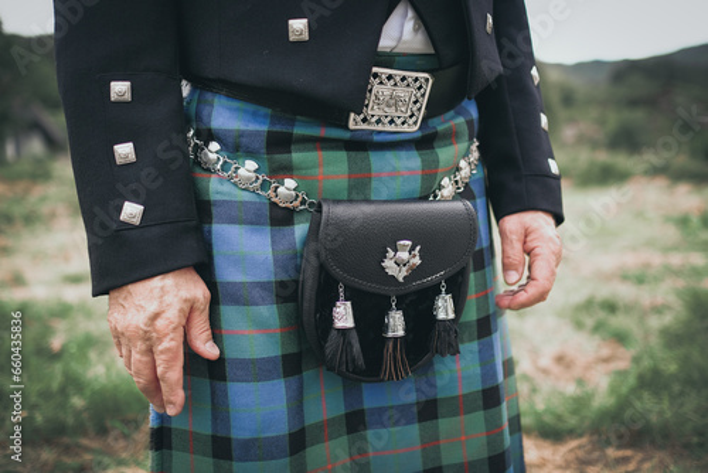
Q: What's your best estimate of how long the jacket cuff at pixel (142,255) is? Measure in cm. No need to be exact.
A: 13
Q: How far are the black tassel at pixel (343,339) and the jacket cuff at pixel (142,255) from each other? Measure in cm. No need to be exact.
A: 25
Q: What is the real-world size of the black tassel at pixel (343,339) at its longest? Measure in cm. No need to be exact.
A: 10
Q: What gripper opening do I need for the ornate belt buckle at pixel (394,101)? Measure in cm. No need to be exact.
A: 9
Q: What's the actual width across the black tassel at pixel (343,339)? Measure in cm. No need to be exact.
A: 4
